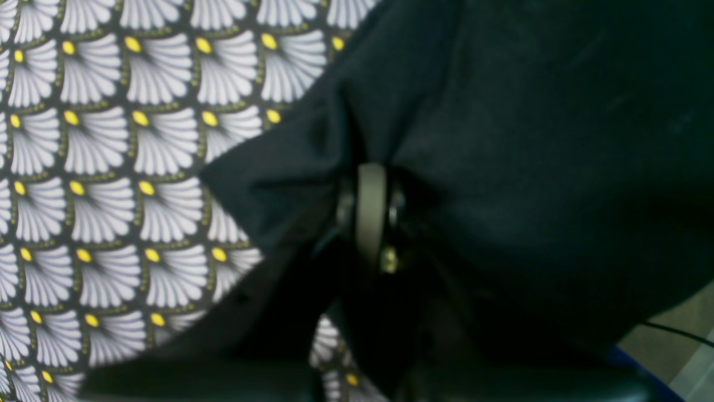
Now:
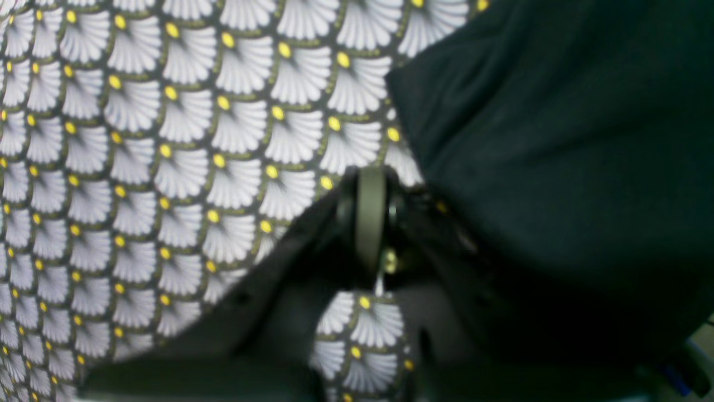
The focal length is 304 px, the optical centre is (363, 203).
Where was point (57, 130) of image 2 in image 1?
out of view
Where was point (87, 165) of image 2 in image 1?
out of view
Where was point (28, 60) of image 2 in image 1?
out of view
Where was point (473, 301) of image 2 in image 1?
on the gripper
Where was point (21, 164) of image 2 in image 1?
out of view
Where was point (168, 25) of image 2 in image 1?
out of view
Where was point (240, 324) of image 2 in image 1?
on the gripper
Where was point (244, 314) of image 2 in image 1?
on the gripper
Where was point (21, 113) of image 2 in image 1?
out of view
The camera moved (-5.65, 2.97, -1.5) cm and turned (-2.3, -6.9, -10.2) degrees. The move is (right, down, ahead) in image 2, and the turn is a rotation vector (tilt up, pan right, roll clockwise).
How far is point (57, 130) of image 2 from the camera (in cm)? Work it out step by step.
In image 1: out of view, so can't triangulate
Estimated depth ~ 14.9 cm
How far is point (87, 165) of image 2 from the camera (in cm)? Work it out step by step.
In image 1: out of view, so can't triangulate
Estimated depth ~ 15.0 cm
